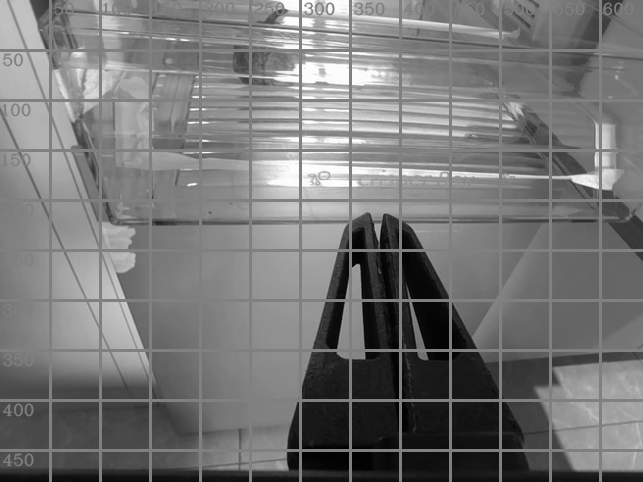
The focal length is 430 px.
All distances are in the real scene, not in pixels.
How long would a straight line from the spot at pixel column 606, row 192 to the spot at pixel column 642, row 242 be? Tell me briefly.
Somewhere around 2 in.
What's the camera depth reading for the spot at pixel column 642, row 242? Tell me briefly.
I'd say 15 in.
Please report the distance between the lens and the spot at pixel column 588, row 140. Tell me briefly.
The depth is 16 in.
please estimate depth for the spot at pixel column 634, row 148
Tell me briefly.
Somewhere near 15 in.
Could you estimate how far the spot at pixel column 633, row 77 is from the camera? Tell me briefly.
14 in from the camera.
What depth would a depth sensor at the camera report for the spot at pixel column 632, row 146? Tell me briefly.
15 in, roughly.
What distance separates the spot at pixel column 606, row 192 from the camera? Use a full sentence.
The camera is 16 in from the spot at pixel column 606, row 192.
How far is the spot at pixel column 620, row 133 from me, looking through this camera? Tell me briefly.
I'd say 15 in.
